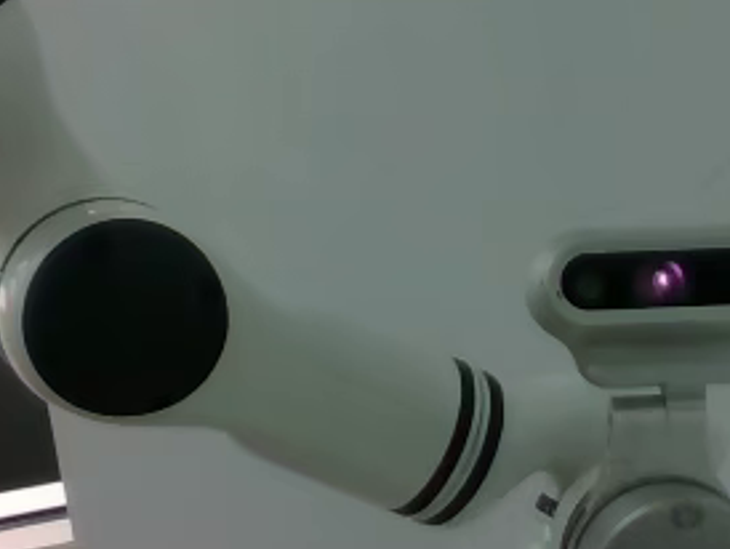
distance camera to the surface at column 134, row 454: 83.6 centimetres.
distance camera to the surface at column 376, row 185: 80.4 centimetres.
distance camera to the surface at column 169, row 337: 45.6 centimetres.
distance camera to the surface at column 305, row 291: 81.3 centimetres.
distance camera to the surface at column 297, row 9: 80.7 centimetres.
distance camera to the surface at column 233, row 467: 82.7 centimetres.
